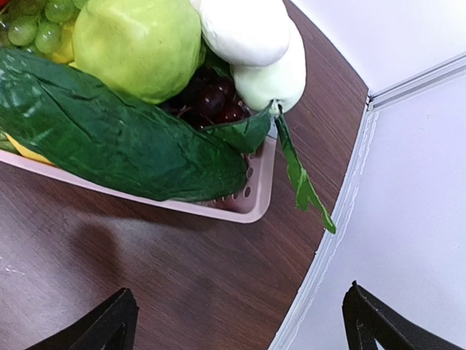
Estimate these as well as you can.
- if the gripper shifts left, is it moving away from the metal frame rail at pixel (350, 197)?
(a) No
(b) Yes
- (b) Yes
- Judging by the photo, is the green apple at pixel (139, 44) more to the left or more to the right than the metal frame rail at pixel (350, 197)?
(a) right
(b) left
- (b) left
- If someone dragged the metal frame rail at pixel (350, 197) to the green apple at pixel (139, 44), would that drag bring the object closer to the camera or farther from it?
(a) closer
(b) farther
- (a) closer
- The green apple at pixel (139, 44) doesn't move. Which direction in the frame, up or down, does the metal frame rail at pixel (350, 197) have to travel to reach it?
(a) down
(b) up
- (b) up
